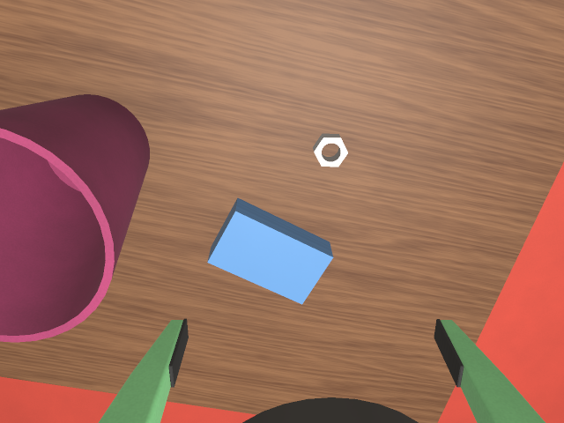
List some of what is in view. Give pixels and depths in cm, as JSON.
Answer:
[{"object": "block", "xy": [270, 252], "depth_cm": 27.0}, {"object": "nut", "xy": [334, 159], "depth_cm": 26.2}, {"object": "cup", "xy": [57, 214], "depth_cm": 24.6}]

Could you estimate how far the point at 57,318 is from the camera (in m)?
0.182

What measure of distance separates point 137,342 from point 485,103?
10.04 inches

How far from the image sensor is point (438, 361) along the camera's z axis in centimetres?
32.9

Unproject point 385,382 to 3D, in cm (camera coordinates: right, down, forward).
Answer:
(7.2, 11.9, 33.6)

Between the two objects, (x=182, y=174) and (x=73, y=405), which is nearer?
(x=182, y=174)

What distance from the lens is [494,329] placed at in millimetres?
322

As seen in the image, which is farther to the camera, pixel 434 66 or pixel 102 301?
pixel 102 301

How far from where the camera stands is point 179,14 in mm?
236

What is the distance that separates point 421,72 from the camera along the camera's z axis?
250 mm

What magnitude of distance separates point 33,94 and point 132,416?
193 millimetres

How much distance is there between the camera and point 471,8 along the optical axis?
238 millimetres

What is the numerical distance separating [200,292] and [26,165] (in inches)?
4.80

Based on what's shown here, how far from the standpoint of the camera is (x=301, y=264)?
274 mm

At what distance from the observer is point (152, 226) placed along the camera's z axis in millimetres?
283

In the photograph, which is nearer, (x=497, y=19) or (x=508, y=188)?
(x=497, y=19)

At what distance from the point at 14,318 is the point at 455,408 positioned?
299mm

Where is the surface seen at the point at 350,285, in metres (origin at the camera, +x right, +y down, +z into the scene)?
(0.043, 0.046, 0.302)
